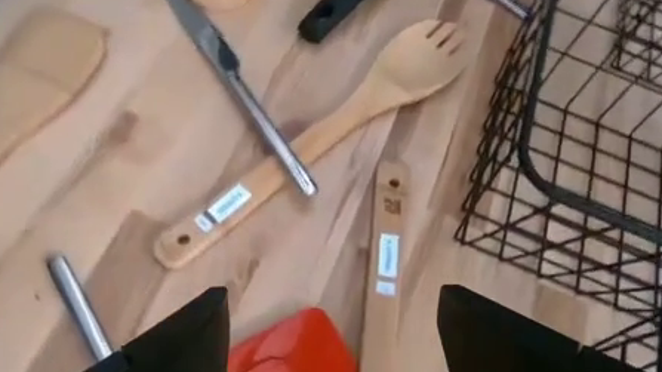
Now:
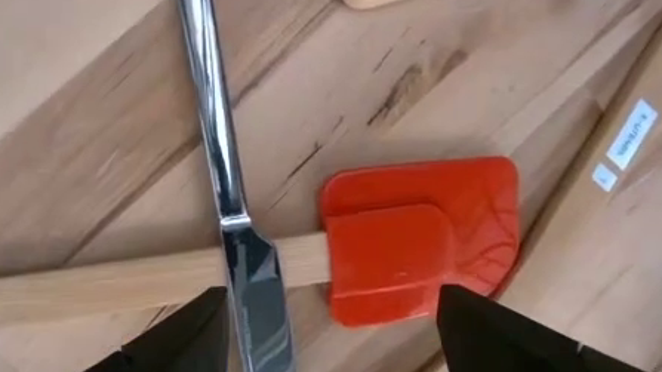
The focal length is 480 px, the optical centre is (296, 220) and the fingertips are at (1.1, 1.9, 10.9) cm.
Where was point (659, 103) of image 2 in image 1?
[394, 229]
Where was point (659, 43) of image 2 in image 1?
[375, 199]
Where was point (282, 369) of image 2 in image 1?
out of view
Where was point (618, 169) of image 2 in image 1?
[391, 279]
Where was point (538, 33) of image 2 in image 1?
[299, 228]
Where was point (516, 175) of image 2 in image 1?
[325, 315]
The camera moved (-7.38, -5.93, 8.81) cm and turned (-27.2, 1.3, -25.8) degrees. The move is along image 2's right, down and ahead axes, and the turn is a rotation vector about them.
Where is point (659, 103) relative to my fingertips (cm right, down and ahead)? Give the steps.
Same point in image 1: (394, 229)
Lens distortion: small
Without the rotation = (394, 229) rotated by (27.2, -1.3, 25.8) degrees = (430, 40)
Parallax in x = 430 - 659 = -229 px
Pixels from centre = 430 - 296 = 134 px
Depth = (focal length * move right - pixels from centre * move ahead) / parallax = (480 * (-7.38) - 134 * 8.81) / (-229) = (-3542.4 - 1180.54) / (-229) = -4722.94 / (-229) = 20.6 cm
Right of the camera: about 15.8 cm
Down from the camera: about -5.1 cm
From the fingertips = (right, down, depth) - fingertips = (15.8, -5.1, 20.6) - (1.1, 1.9, 10.9) = (14.7, -7.0, 9.7) cm
Between the fingers? no
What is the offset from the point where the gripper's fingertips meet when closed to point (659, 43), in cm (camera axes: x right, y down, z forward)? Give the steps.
Same point in image 1: (375, 199)
Lens distortion: small
Without the rotation = (375, 199) rotated by (27.2, -1.3, 25.8) degrees = (430, -2)
Parallax in x = 430 - 659 = -229 px
Pixels from centre = 430 - 296 = 134 px
Depth = (focal length * move right - pixels from centre * move ahead) / parallax = (480 * (-7.38) - 134 * 8.81) / (-229) = (-3542.4 - 1180.54) / (-229) = -4722.94 / (-229) = 20.6 cm
Right of the camera: about 15.8 cm
Down from the camera: about -7.7 cm
From the fingertips = (right, down, depth) - fingertips = (15.8, -7.7, 20.6) - (1.1, 1.9, 10.9) = (14.7, -9.6, 9.7) cm
Between the fingers? no
